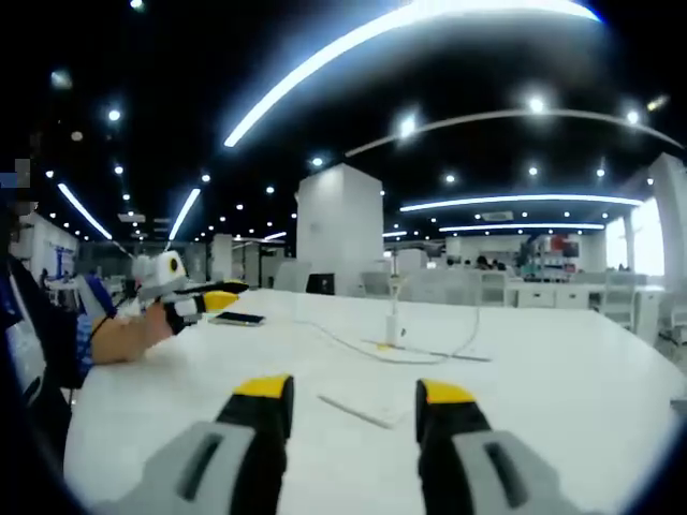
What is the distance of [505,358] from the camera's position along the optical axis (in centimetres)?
22.4

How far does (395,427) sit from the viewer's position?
0.151 meters

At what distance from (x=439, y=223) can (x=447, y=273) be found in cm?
312.6

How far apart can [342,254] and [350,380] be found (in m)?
1.770

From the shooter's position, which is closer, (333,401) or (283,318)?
(333,401)

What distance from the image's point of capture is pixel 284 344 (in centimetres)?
34.2

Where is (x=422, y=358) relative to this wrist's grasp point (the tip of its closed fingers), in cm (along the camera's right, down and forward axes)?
(8.3, 5.5, 14.1)

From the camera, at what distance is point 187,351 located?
0.948 ft

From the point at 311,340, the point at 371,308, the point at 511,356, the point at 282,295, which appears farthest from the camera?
the point at 282,295

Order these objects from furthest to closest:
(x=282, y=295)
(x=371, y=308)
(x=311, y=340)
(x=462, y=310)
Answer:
(x=282, y=295) > (x=371, y=308) > (x=462, y=310) > (x=311, y=340)

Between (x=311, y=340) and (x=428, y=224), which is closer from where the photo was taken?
(x=311, y=340)

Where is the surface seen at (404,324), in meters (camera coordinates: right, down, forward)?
(0.104, 0.097, 0.414)

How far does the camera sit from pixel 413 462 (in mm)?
109

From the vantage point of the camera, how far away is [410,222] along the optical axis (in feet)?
12.635

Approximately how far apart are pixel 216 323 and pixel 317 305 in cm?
27.5

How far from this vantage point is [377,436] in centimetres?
14.3

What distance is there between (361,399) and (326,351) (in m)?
0.127

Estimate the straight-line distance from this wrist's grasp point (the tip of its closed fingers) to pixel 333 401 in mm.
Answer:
98

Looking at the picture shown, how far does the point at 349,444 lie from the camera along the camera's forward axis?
135mm

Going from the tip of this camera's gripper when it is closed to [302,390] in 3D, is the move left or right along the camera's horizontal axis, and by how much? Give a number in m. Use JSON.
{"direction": "left", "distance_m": 0.061}

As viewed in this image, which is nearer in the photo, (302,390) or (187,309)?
(302,390)

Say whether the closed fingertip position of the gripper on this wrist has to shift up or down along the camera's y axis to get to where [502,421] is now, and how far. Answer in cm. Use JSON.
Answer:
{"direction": "down", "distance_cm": 6.8}

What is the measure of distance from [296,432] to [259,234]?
4468 millimetres

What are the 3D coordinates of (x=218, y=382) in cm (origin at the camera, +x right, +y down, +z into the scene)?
(-15.5, 12.9, 21.3)

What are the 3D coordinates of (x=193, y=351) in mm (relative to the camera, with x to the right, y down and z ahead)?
(-255, 128, 292)

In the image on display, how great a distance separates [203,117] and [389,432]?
103.48 inches

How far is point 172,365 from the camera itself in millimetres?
234
